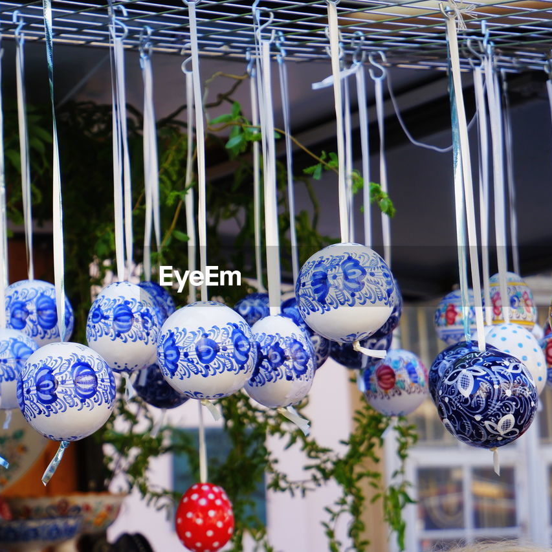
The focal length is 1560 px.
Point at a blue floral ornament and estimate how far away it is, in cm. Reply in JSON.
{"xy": [345, 292], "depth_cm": 107.9}
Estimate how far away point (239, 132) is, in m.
1.362
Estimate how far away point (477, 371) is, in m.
1.063
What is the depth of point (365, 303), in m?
1.077
